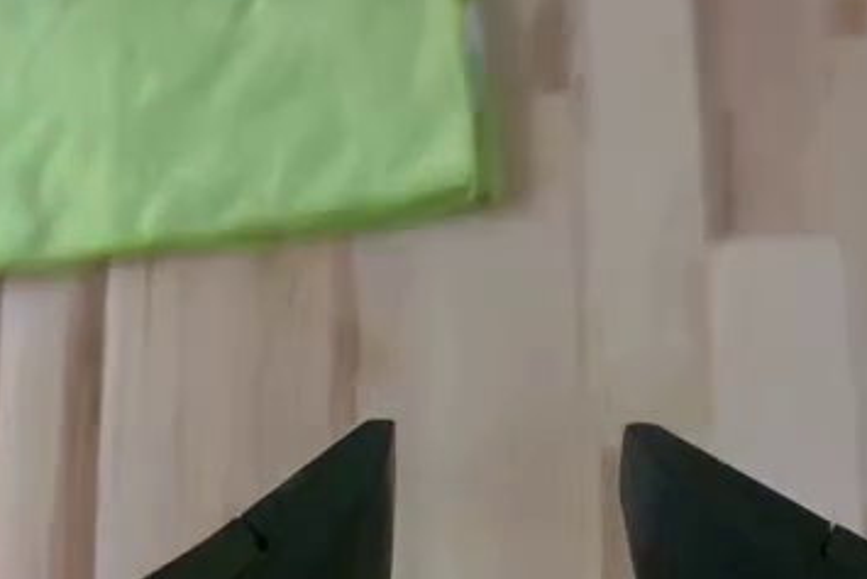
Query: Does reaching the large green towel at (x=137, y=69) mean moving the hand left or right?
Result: From what I can see, left.
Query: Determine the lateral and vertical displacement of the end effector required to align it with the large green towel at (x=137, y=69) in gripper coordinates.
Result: Move 0.135 m to the left and 0.044 m up.
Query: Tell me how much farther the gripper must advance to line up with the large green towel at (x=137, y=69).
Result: 0.232 m along the approach axis.
